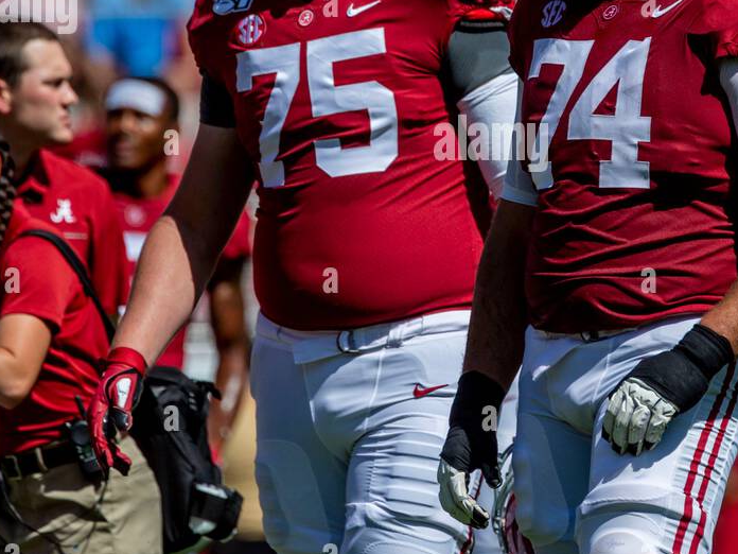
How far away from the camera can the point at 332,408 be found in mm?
8451

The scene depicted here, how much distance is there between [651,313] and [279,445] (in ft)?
6.12

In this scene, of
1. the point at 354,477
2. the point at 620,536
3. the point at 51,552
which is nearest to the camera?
the point at 620,536

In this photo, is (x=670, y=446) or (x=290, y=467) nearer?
(x=670, y=446)

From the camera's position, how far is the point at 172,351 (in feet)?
40.0

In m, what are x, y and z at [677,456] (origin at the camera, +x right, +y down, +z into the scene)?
(0.52, 0.30, 6.77)

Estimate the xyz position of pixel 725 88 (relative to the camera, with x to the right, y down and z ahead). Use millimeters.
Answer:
(612, -323, 6862)

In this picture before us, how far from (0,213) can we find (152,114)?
2626 millimetres

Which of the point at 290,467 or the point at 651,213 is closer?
the point at 651,213

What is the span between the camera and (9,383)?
971cm

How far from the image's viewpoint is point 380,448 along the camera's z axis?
27.4ft

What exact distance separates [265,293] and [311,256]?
8.9 inches

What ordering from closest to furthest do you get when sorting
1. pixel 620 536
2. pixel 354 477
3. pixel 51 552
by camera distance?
pixel 620 536 → pixel 354 477 → pixel 51 552

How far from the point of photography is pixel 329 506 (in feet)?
28.0

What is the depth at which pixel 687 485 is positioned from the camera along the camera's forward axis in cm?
676

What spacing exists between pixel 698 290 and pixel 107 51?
38.9 feet

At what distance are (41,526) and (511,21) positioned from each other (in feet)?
10.1

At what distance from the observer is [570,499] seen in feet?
23.0

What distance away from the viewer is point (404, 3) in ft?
28.3

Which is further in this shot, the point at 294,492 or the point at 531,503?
the point at 294,492

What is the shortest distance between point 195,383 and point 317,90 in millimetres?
2068

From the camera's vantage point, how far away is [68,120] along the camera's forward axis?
11807mm

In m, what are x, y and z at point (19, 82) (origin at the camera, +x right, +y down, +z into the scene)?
(-1.02, -0.57, 11.73)
